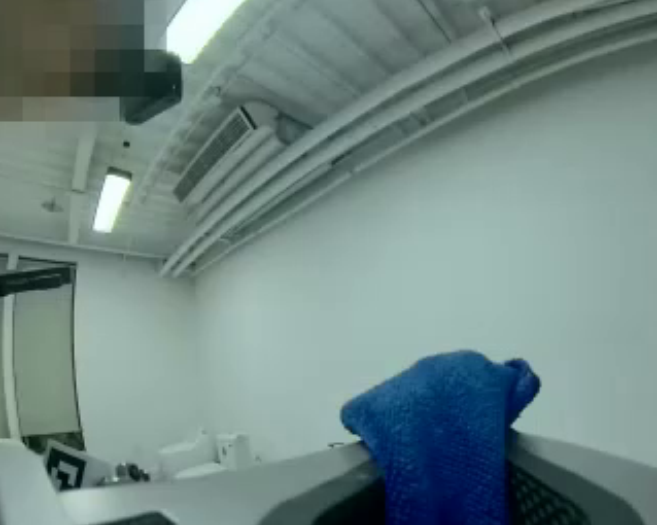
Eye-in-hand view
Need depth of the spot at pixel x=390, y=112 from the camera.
I'd estimate 157.2 cm.
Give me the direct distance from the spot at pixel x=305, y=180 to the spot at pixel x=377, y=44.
I'd say 102.9 cm.
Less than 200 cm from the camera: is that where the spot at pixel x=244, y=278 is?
No.
